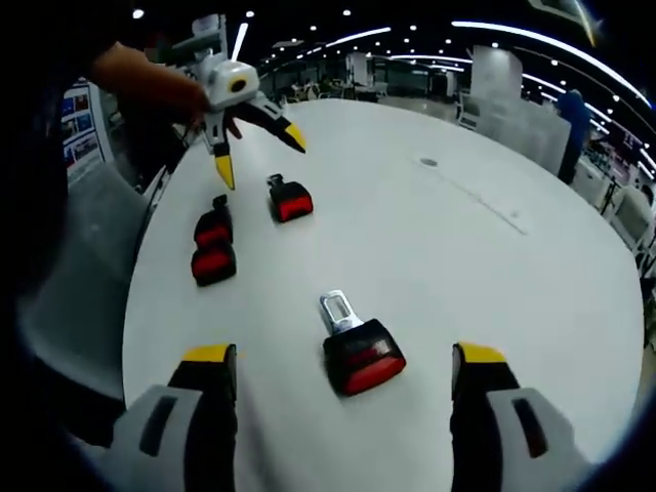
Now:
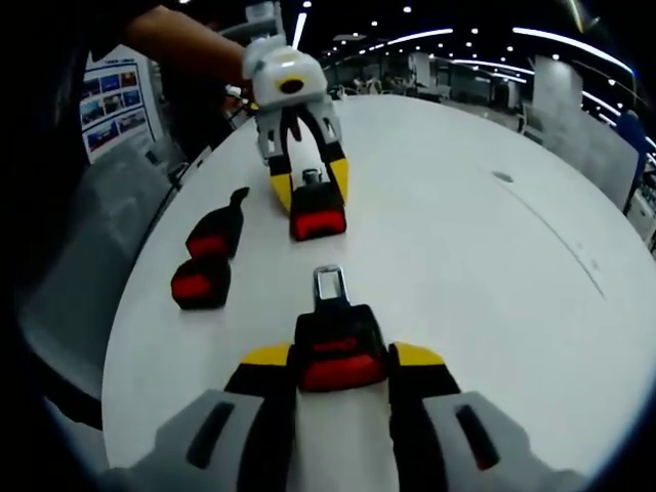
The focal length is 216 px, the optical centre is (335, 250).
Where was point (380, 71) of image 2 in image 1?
[318, 74]
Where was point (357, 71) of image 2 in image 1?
[294, 76]
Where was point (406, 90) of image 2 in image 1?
[344, 91]
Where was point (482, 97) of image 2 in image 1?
[420, 90]
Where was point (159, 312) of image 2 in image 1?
[175, 297]
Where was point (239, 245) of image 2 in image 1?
[234, 234]
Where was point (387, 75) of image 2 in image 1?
[325, 77]
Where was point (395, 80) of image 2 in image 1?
[333, 82]
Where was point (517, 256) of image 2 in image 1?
[438, 213]
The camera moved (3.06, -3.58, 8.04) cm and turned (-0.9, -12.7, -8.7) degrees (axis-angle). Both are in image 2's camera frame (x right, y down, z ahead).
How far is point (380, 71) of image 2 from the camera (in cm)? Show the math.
Match in image 1: (318, 74)
Lens distortion: too large to triangulate
Estimated depth ≈ 444.8 cm
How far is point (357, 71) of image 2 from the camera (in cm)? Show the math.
Match in image 1: (294, 76)
Lens distortion: too large to triangulate
Estimated depth ≈ 462.3 cm
